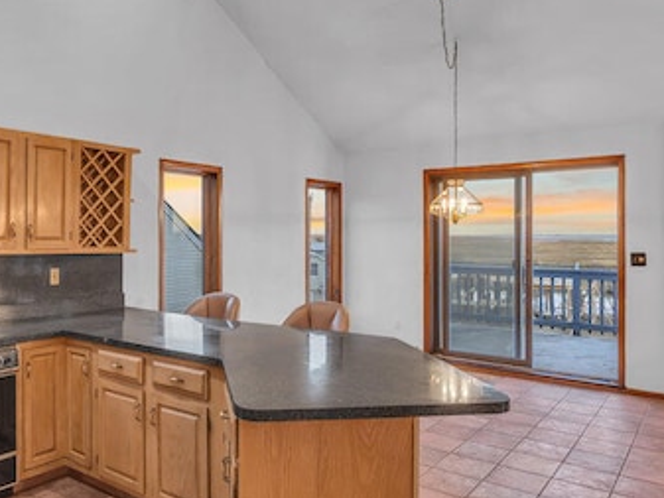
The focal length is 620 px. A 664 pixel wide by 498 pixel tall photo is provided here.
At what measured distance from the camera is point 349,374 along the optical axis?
2266 millimetres

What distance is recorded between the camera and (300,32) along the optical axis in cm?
509

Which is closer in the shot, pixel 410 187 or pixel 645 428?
pixel 645 428

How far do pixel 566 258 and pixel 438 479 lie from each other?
12.1 ft

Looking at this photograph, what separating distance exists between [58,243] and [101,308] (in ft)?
2.28

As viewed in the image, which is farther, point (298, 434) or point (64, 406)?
point (64, 406)

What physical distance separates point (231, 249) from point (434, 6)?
2.45 m

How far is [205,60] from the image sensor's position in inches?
195

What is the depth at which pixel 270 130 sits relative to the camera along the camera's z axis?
5683 millimetres

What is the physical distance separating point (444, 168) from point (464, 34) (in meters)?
1.85

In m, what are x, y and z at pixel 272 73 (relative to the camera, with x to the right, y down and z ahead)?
(-0.57, -1.64, 5.71)

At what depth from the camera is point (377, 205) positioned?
267 inches

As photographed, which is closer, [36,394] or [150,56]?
[36,394]

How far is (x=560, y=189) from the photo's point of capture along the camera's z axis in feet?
20.2

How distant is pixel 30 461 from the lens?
10.0 feet

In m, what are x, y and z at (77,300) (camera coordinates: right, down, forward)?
(-1.68, 0.34, 3.88)

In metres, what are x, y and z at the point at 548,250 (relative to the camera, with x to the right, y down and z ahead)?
(2.02, 0.01, 6.27)

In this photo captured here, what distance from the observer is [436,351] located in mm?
6610

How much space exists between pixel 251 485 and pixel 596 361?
18.2 ft

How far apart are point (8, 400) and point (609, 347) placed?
642 centimetres

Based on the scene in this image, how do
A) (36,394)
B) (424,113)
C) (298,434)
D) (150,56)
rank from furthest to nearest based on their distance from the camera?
(424,113) → (150,56) → (36,394) → (298,434)

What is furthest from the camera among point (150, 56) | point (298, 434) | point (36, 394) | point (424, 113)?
point (424, 113)

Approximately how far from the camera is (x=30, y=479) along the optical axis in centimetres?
309
